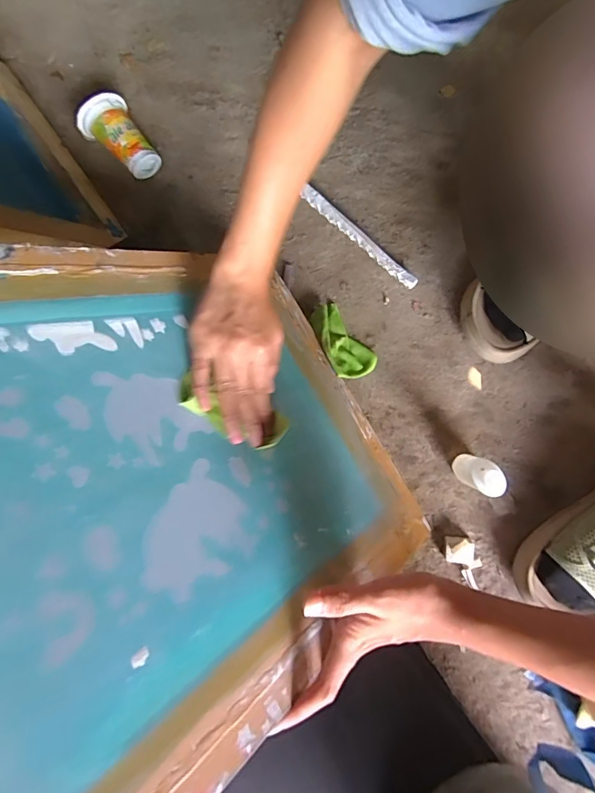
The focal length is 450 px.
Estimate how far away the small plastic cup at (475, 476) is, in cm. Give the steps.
Endpoints: (453, 459), (507, 489)
Real size ~ 6.6 cm
Apparent size = sqrt((507 - 453)**2 + (489 - 459)**2) = 62 px
Depth = focal length * real size / apparent size = 450 * 6.6 / 62 = 47.9 cm
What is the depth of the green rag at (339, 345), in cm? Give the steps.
Endpoints: (314, 309), (366, 375)
Real size ~ 10.3 cm
Apparent size = sqrt((366 - 314)**2 + (375 - 309)**2) = 84 px
Depth = focal length * real size / apparent size = 450 * 10.3 / 84 = 55.2 cm
